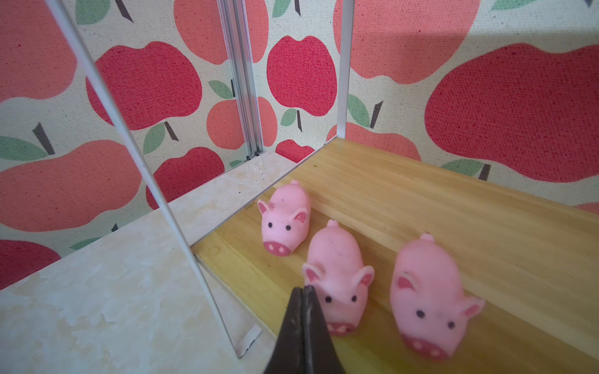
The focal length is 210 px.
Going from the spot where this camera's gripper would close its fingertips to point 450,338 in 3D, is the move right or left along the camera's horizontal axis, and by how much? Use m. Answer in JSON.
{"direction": "right", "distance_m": 0.060}

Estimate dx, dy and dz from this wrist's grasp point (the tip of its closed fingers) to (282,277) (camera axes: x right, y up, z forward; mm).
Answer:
(-11, -5, 30)

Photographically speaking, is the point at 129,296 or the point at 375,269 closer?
the point at 375,269

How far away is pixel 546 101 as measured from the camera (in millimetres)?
226

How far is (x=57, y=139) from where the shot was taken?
328 mm

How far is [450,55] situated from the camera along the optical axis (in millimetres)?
262

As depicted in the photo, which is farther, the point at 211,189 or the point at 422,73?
the point at 211,189

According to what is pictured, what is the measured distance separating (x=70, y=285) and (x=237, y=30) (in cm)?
50.2

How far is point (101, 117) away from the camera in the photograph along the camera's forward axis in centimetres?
35.7

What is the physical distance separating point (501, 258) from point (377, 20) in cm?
30.7

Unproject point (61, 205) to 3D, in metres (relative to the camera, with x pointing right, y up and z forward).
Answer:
(-0.411, -0.045, 0.357)

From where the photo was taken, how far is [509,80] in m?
0.237

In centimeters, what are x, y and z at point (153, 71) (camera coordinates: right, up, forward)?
(-27.9, 18.5, 39.0)

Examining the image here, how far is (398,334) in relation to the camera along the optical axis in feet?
0.329

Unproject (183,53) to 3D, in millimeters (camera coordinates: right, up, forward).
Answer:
(-237, 231, 417)

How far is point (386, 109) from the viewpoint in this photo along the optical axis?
0.340 m

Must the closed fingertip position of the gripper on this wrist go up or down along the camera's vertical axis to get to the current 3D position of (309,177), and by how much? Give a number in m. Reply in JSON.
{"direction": "up", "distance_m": 0.050}

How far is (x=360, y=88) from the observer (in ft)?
1.161

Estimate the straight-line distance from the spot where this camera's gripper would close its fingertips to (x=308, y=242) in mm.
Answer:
49

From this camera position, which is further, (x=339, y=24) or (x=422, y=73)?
(x=339, y=24)

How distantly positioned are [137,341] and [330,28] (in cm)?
48.3

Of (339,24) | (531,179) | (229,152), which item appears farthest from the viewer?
(229,152)

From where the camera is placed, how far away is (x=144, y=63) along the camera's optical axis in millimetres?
376

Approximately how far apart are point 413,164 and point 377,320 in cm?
15.2

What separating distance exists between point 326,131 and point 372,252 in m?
0.332

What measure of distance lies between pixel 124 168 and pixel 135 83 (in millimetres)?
152

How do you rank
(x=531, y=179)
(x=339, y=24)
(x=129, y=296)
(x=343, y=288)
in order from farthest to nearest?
(x=339, y=24)
(x=129, y=296)
(x=531, y=179)
(x=343, y=288)
